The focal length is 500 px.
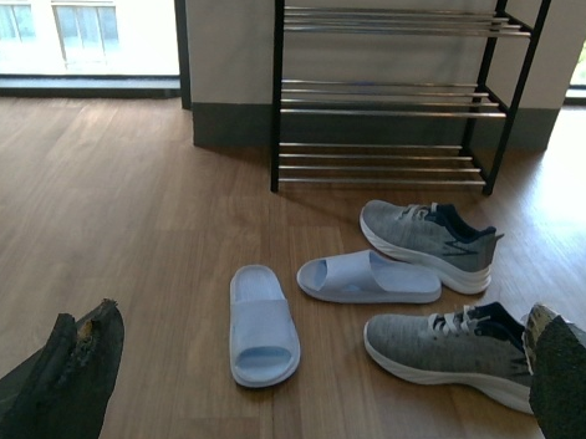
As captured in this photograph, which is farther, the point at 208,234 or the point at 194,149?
the point at 194,149

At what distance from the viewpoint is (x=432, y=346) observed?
0.68 m

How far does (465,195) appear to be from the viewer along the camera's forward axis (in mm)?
1112

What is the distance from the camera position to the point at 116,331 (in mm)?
95

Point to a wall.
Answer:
[232,20]

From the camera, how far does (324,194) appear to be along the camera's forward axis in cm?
108.4

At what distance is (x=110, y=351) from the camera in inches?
3.61

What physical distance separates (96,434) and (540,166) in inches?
52.77

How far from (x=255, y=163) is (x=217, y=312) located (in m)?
0.51

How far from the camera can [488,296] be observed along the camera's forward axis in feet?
2.76

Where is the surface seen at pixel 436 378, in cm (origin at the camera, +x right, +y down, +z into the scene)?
(19.3, 21.5, 67.9)

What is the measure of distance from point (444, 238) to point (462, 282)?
79 millimetres

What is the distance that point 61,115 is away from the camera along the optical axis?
1.46 m

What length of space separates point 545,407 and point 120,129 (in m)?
1.42

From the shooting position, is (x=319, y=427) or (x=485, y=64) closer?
(x=319, y=427)

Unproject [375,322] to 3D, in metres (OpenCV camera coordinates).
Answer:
(0.118, 0.148, 0.721)

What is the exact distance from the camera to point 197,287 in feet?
2.72

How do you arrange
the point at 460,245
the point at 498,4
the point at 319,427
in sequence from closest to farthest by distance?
the point at 319,427 → the point at 460,245 → the point at 498,4
